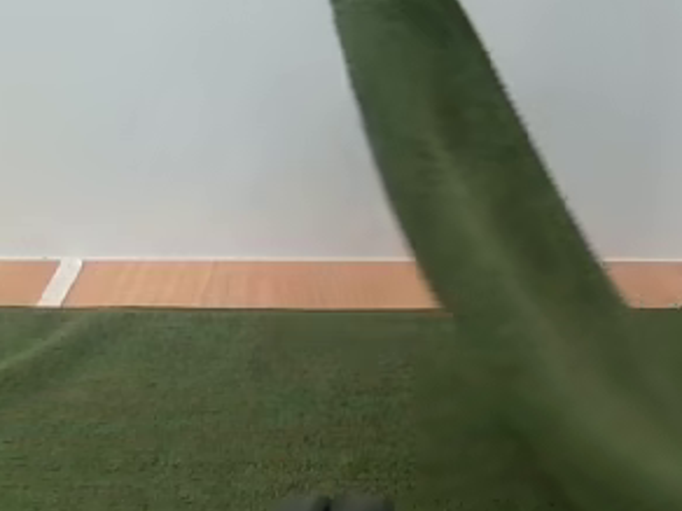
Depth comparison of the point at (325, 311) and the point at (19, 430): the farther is the point at (325, 311).
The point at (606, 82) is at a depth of forty-five centimetres.
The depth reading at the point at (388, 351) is forty-one centimetres.
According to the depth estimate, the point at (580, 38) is forty-four centimetres from the camera.
